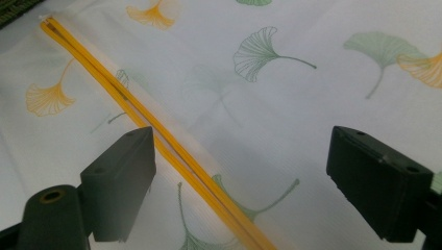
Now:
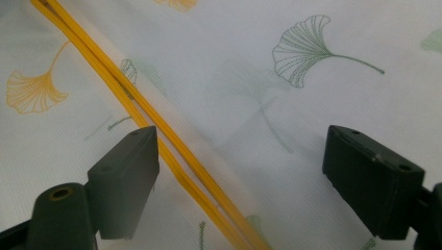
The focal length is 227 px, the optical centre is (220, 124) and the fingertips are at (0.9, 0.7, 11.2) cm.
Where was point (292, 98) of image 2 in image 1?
[246, 90]
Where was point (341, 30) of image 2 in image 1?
[285, 37]
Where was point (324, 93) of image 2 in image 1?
[272, 85]
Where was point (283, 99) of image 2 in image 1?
[240, 91]
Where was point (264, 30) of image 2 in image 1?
[227, 41]
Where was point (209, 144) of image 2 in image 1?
[182, 126]
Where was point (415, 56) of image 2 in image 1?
[339, 54]
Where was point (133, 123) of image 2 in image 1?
[128, 117]
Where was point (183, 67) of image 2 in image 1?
[164, 72]
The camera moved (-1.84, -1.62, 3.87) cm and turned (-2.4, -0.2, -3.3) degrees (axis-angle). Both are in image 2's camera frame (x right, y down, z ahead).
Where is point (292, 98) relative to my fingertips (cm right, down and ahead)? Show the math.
Same point in image 1: (246, 90)
Lens distortion: small
With the camera's turn undone = (246, 90) rotated by (2.4, 0.2, 3.3) degrees = (249, 82)
Parallax in x = 249 − 292 = -43 px
Pixels from centre = 249 − 220 = 29 px
Depth = (focal length × move right − pixels from centre × move ahead) / parallax = (227 × (-1.84) − 29 × 3.87) / (-43) = (-417.68 − 112.23) / (-43) = -529.91 / (-43) = 12.3 cm
Right of the camera = (x − centre x) × depth / focal length = (292 − 220) × 12.3 / 227 = 3.9 cm
Down from the camera = (y − centre y) × depth / focal length = (98 − 124) × 12.3 / 227 = -1.4 cm
From the fingertips = (right, down, depth) − fingertips = (3.9, -1.4, 12.3) − (0.9, 0.7, 11.2) = (3.0, -2.1, 1.1) cm
Would the fingertips close on that exact spot? no
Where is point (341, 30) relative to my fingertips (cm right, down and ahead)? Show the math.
Same point in image 1: (285, 37)
Lens distortion: small
With the camera's turn undone = (285, 37) rotated by (2.4, 0.2, 3.3) degrees = (292, 30)
Parallax in x = 292 − 341 = -49 px
Pixels from centre = 292 − 220 = 72 px
Depth = (focal length × move right − pixels from centre × move ahead) / parallax = (227 × (-1.84) − 72 × 3.87) / (-49) = (-417.68 − 278.64) / (-49) = -696.32 / (-49) = 14.2 cm
Right of the camera = (x − centre x) × depth / focal length = (341 − 220) × 14.2 / 227 = 7.6 cm
Down from the camera = (y − centre y) × depth / focal length = (30 − 124) × 14.2 / 227 = -5.9 cm
From the fingertips = (right, down, depth) − fingertips = (7.6, -5.9, 14.2) − (0.9, 0.7, 11.2) = (6.7, -6.6, 3.0) cm
Would the fingertips close on that exact spot? no
